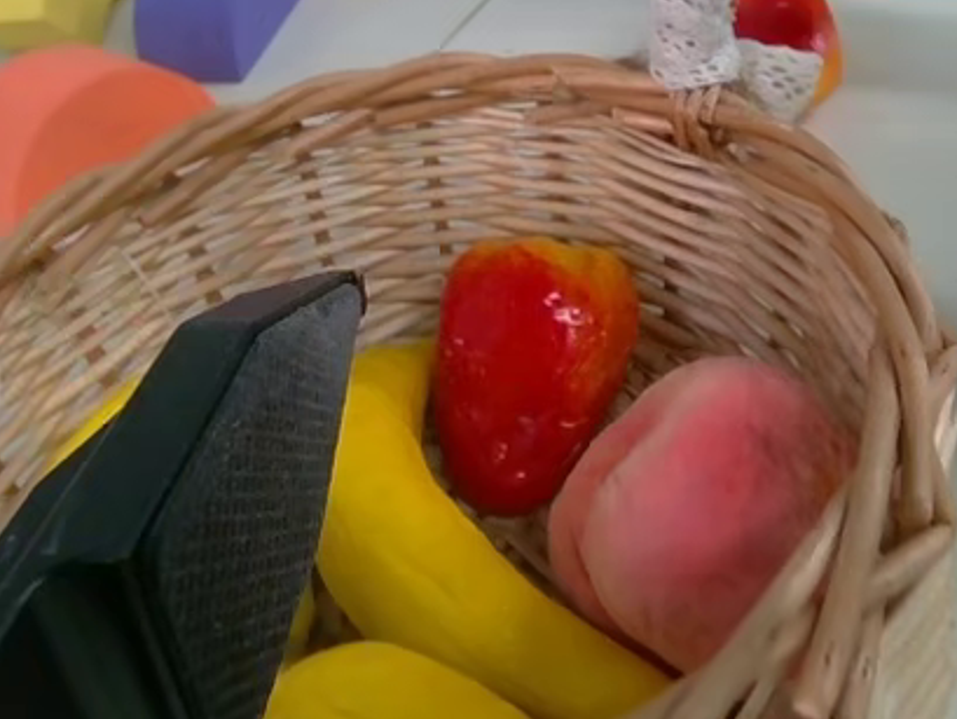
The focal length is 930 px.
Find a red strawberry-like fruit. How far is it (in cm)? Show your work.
Position in the image: (522, 361)
Edge pixels: (516, 513), (548, 240)
Size in the image = √((548 - 516)² + (513 - 240)²) = 275 px
Actual size ≈ 6.8 cm
Depth = focal length · actual size / size in the image = 930 · 6.8 / 275 = 23.0 cm
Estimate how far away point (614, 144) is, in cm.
23.5
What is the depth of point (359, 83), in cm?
23.7
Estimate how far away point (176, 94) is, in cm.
38.6
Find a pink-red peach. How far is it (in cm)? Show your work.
Position in the image: (703, 502)
Edge pixels: (598, 621), (786, 375)
Size in the image = √((786 - 598)² + (621 - 375)²) = 310 px
Actual size ≈ 6.2 cm
Depth = focal length · actual size / size in the image = 930 · 6.2 / 310 = 18.6 cm
